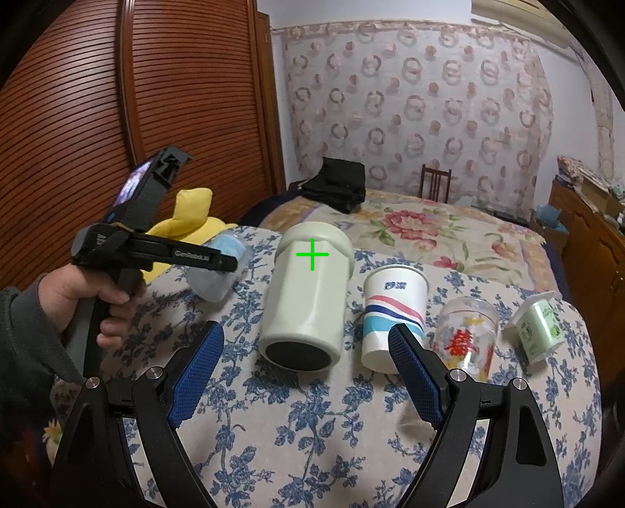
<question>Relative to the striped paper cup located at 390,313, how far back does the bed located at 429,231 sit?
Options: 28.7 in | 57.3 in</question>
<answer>28.7 in</answer>
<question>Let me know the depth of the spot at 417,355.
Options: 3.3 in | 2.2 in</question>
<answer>3.3 in</answer>
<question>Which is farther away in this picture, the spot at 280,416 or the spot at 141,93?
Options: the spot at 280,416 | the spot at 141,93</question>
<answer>the spot at 141,93</answer>
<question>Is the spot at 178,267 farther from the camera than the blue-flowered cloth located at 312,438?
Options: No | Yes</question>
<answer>Yes</answer>
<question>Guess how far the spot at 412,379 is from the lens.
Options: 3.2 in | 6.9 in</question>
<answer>3.2 in</answer>
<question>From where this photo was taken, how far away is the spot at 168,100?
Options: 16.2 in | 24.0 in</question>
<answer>24.0 in</answer>
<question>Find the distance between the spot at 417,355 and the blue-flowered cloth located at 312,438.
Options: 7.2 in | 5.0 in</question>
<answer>5.0 in</answer>
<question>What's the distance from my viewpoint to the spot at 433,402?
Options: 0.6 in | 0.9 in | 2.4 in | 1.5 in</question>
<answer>2.4 in</answer>
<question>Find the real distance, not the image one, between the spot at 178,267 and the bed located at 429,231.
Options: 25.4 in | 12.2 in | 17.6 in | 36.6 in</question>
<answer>36.6 in</answer>
